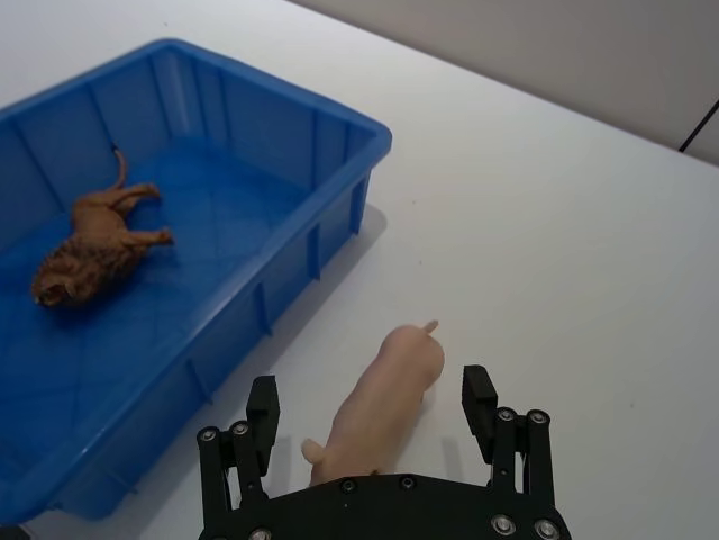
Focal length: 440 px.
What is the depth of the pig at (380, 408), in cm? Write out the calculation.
Real size ≈ 3.1 cm
Edges: (354, 387), (411, 432)
Apparent size = sqrt((411 - 354)^2 + (432 - 387)^2) = 73 px
Distance = focal length * real size / apparent size = 440 * 3.1 / 73 = 18.7 cm
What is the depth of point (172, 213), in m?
0.289
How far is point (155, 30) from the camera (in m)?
0.449
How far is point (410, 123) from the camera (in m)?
0.393
